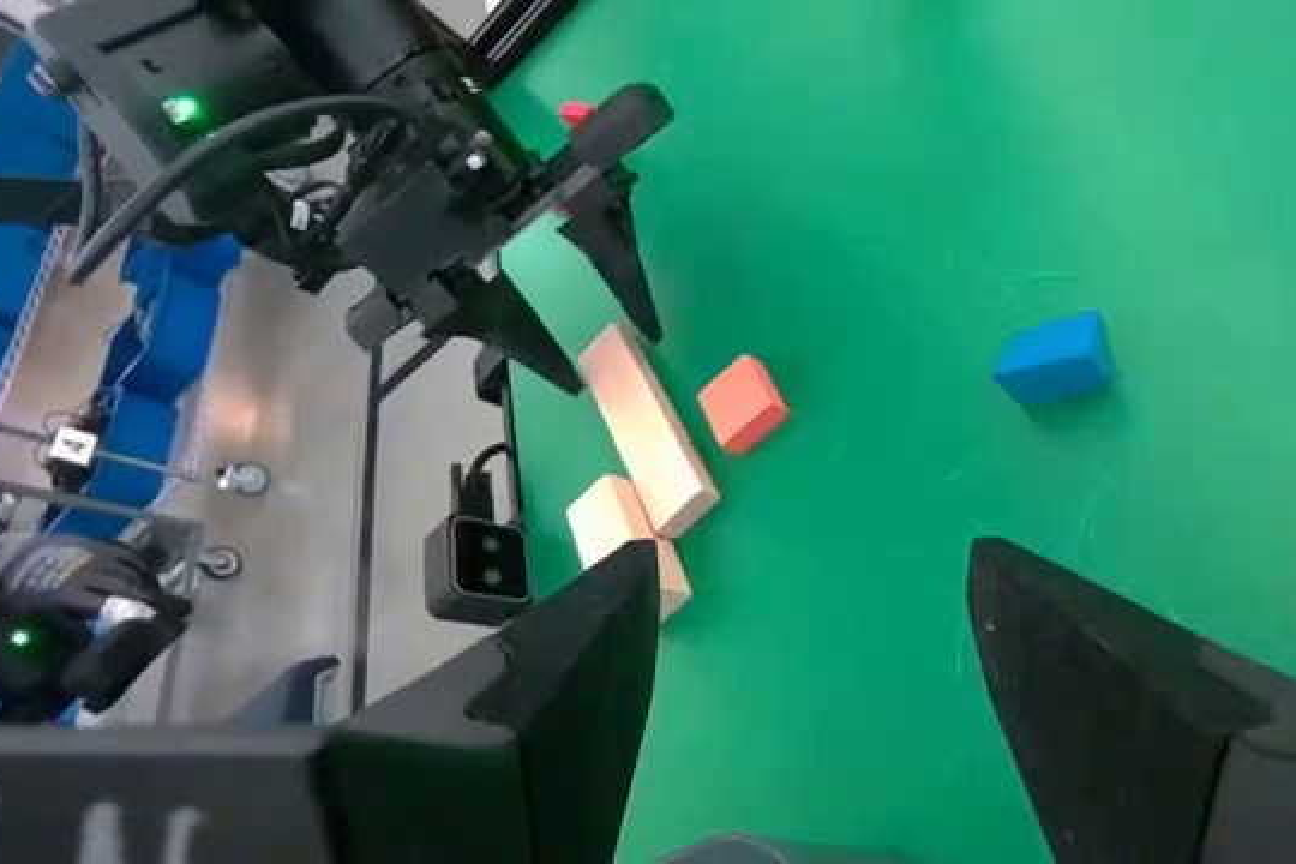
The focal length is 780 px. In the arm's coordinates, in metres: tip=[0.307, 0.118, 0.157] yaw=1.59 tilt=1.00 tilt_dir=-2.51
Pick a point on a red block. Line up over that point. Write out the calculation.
Red block: pixel (745, 409)
Where the gripper would land: (1147, 668)
Error right in the picture ≈ -0.132 m
Error up in the picture ≈ 0.113 m
Picture right, in the arm's axes = (cos(yaw), sin(yaw)) = (cos(1.59), sin(1.59)) = (-0.019, 1.000)
Picture up, in the arm's axes = (-sin(yaw), cos(yaw)) = (-1.000, -0.019)
Move = error right · picture right + error up · picture up = -0.132 · (-0.019, 1.000) + 0.113 · (-1.000, -0.019) = (-0.110, -0.134) m
Goal = tip + move = (0.307, 0.118) + (-0.110, -0.134) = (0.197, -0.016) m
Distance to move = √((-0.110)² + (-0.134)²) = 0.173 m
Lined up before moving (within 0.02 m)? 0.173 ≥ 0.02, so no
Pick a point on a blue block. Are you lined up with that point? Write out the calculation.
Blue block: pixel (1054, 358)
Where the gripper would land: (1147, 668)
Error right in the picture ≈ -0.004 m
Error up in the picture ≈ 0.090 m
Picture right, in the arm's axes = (cos(yaw), sin(yaw)) = (cos(1.59), sin(1.59)) = (-0.019, 1.000)
Picture up, in the arm's axes = (-sin(yaw), cos(yaw)) = (-1.000, -0.019)
Move = error right · picture right + error up · picture up = -0.004 · (-0.019, 1.000) + 0.090 · (-1.000, -0.019) = (-0.090, -0.006) m
Goal = tip + move = (0.307, 0.118) + (-0.090, -0.006) = (0.217, 0.112) m
Distance to move = √((-0.090)² + (-0.006)²) = 0.090 m
Lined up (within 0.02 m)? 0.090 ≥ 0.02, so no
